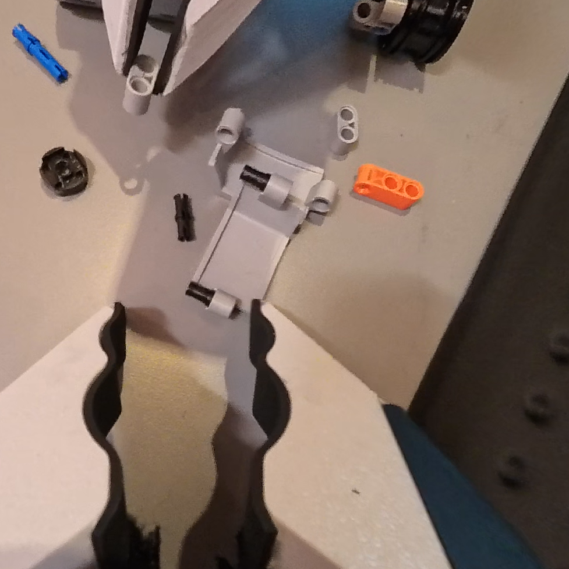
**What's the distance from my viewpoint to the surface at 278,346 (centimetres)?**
11.1 centimetres.

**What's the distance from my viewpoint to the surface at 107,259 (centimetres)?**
15.3 centimetres.

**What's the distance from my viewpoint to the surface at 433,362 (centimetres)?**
17.4 centimetres.

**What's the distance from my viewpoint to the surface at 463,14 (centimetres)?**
19.3 centimetres.

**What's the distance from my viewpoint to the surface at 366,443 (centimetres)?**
8.5 centimetres.

